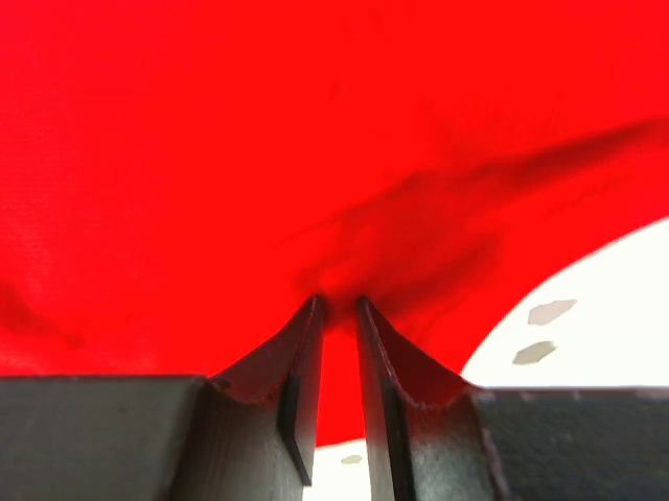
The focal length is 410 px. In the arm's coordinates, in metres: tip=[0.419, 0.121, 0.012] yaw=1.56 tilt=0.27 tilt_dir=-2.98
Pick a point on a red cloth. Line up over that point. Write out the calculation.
Red cloth: at (214, 162)
Spot straight below the gripper: (338, 306)
Offset right in the picture ~ -0.034 m
Offset up in the picture ~ 0.057 m
Picture right, in the arm's axes = (cos(yaw), sin(yaw)) = (cos(1.56), sin(1.56)) = (0.011, 1.000)
Picture up, in the arm's axes = (-sin(yaw), cos(yaw)) = (-1.000, 0.011)
Move = offset right * picture right + offset up * picture up = -0.034 * (0.011, 1.000) + 0.057 * (-1.000, 0.011) = (-0.057, -0.033) m
Target = tip + move = (0.419, 0.121) + (-0.057, -0.033) = (0.362, 0.088) m
Distance to move = sqrt((-0.057)**2 + (-0.033)**2) = 0.066 m
Lined up before moving (within 0.02 m)? 0.066 >= 0.02, so no
